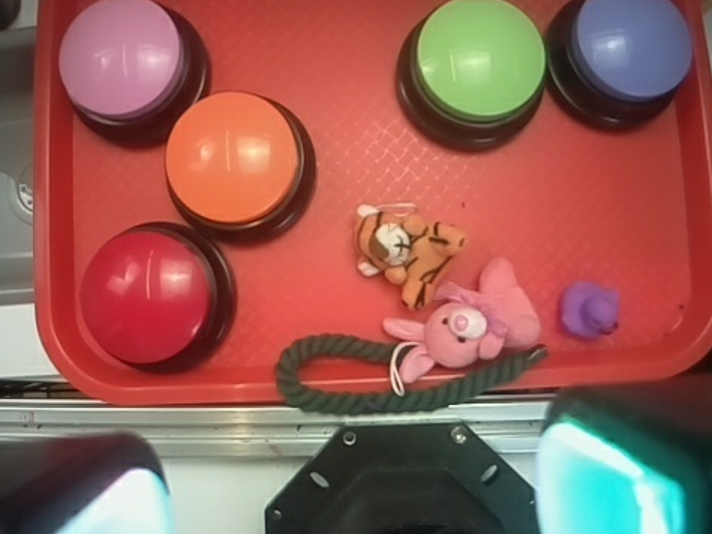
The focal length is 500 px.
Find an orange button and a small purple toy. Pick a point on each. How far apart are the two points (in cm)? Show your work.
Orange button: pixel (236, 158), depth ≈ 25.7 cm
Small purple toy: pixel (592, 311), depth ≈ 27.4 cm
Difference in the image plane ≈ 21.1 cm
Depth difference = 27.4 − 25.7 = 1.7 cm
Straight-line distance = √(difference in the image plane² + depth difference²) = √(21.1² + 1.7²) = 21.2 cm
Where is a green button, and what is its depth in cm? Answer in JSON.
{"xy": [475, 60], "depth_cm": 25.8}
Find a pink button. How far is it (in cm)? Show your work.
Location: (123, 60)
Opposite edges: (70, 97), (176, 24)
Apparent size = √((176 − 70)² + (97 − 24)²) = 129 px
Real size ≈ 7.2 cm
Depth = focal length × real size / apparent size = 500 × 7.2 / 129 = 27.9 cm
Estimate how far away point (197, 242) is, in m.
0.274
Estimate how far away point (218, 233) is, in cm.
28.0
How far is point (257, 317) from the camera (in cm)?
28.9
